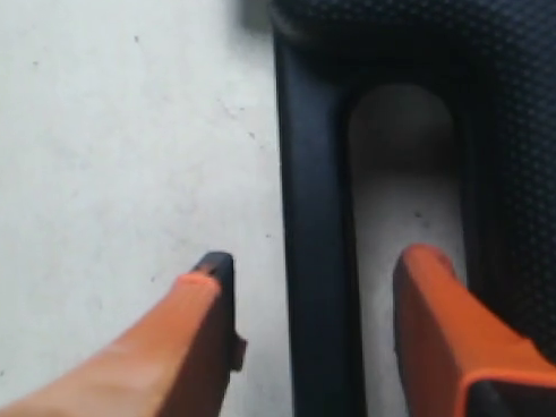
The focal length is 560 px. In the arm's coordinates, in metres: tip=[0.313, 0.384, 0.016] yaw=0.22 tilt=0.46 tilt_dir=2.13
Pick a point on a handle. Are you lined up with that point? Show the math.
Handle: pixel (317, 178)
Going straight down, the gripper lands at: (318, 288)
Error right in the image ≈ 0.002 m
Error up in the image ≈ 0.023 m
Image right, in the arm's axes = (cos(yaw), sin(yaw)) = (cos(0.22), sin(0.22)) = (0.976, 0.218)
Image up, in the arm's axes = (-sin(yaw), cos(yaw)) = (-0.218, 0.976)
Move = error right * image right + error up * image up = 0.002 * (0.976, 0.218) + 0.023 * (-0.218, 0.976) = (-0.003, 0.023) m
Goal = tip + move = (0.313, 0.384) + (-0.003, 0.023) = (0.310, 0.407) m
Length of the move = sqrt((-0.003)^2 + 0.023^2) = 0.023 m
Lined up (within 0.02 m)? 0.023 >= 0.02, so no
